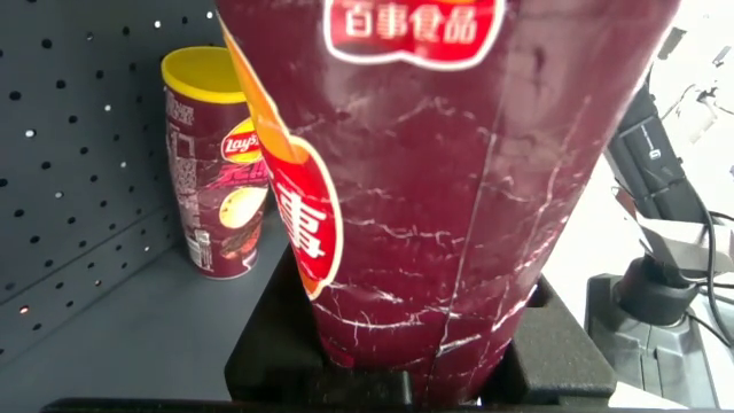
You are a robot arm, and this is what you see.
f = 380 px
dist the spot at pixel (685, 316) to the spot at pixel (633, 344) (mm): 90
depth at the spot at pixel (689, 367) (mm): 456
the spot at pixel (265, 223) distance to camera (mm): 419
the spot at pixel (674, 361) distance from lens (mm): 459
the spot at pixel (633, 344) depth (mm): 467
distance from the spot at pixel (664, 380) to the spot at pixel (674, 361) (mm): 40
depth at the spot at pixel (670, 343) (mm): 479
the spot at pixel (664, 380) z-depth (mm): 436
